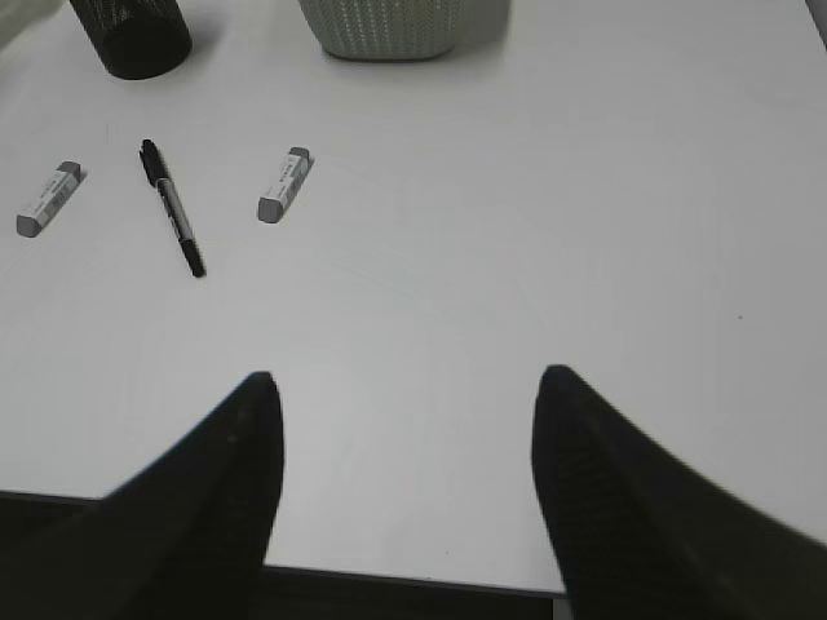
Q1. Which way should you move, and how far in each direction, so you point directly at the basket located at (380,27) (meters)? A rough figure will do. Count right and down as positive.
A1. -0.01, -0.05

Q2. What distance along the pointing axis separates the jaws from the basket (meters)? A rough figure will do.
A2. 0.43

